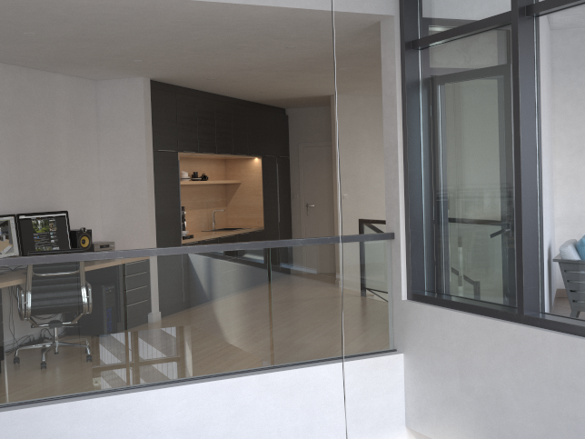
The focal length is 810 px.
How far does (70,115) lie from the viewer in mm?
8601

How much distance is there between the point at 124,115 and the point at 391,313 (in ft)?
14.1

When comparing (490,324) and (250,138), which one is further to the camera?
(250,138)

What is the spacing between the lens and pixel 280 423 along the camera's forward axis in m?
5.59

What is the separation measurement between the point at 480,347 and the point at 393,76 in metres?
2.09

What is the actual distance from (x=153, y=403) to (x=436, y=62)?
3039 millimetres

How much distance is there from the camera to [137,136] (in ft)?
29.2

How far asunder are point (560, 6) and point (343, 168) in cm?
684

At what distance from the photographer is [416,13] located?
232 inches

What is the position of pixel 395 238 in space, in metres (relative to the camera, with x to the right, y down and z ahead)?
(0.77, 0.14, 6.02)

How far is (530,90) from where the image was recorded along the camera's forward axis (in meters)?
4.80

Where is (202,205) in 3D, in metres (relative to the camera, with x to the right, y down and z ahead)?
(-1.28, -0.19, 11.48)

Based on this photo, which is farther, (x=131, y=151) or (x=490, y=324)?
(x=131, y=151)

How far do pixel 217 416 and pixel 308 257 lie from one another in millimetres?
1261

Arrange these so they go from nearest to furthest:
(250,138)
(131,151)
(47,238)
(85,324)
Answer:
(85,324) → (47,238) → (131,151) → (250,138)

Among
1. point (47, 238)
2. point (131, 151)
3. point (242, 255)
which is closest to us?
point (242, 255)

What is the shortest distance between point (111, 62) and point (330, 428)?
13.5ft

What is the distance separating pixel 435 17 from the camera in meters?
5.71

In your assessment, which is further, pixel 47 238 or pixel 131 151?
pixel 131 151

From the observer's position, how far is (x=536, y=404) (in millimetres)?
4706

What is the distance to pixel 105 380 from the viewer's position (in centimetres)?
517

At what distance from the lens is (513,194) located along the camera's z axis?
5.05m

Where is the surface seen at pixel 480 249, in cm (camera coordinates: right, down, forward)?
(127, 20, 537)
